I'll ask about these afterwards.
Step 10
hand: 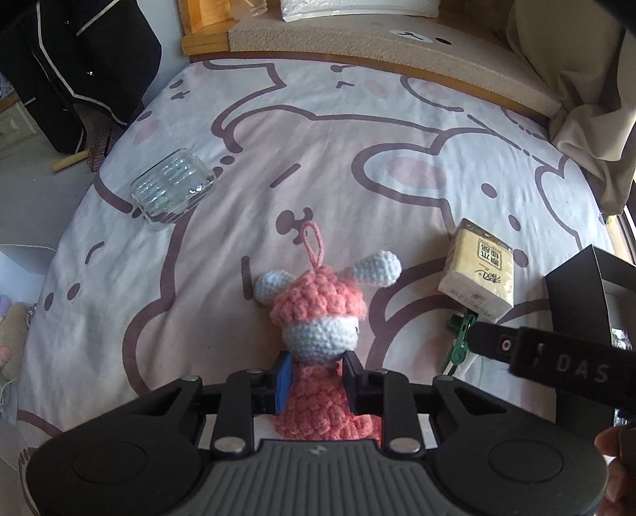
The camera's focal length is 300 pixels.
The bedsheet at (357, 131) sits 27.3 cm from the camera.
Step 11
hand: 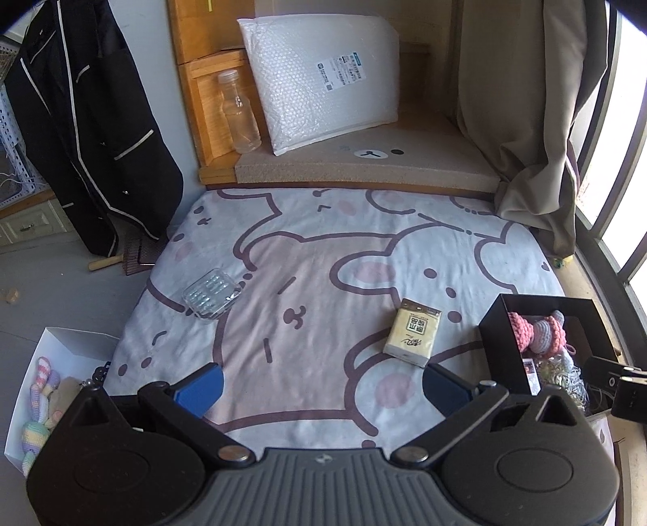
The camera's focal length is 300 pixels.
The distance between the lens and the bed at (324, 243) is 48.4 cm.
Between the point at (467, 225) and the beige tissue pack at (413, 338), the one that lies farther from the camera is the point at (467, 225).
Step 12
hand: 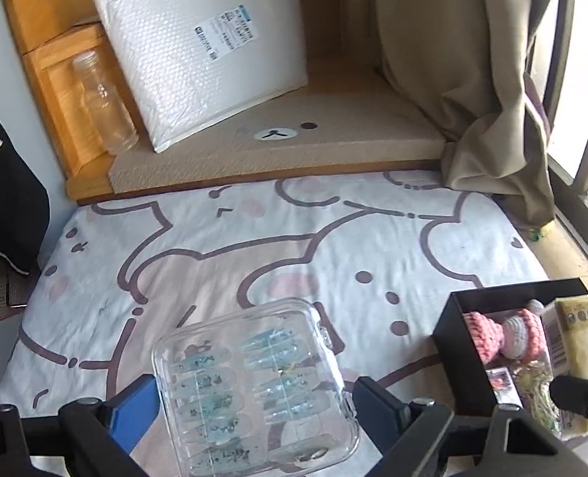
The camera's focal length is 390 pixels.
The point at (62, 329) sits 41.7 cm from the camera.
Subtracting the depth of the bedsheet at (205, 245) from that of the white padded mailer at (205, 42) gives 9.2 cm.
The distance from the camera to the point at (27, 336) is 41.0 cm.
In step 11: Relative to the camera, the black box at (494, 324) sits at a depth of 33.8 cm.
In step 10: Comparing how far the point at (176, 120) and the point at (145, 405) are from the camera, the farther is the point at (176, 120).
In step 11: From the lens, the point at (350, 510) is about 4.5 cm away.
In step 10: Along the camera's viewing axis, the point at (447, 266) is 18.8 cm out.
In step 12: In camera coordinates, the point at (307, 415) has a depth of 13.0 cm.
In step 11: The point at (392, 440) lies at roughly 29.3 cm from the camera.
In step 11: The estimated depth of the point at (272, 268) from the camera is 44.8 cm.
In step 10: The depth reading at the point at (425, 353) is 19.5 cm.
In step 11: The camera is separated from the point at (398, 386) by 33.2 cm.
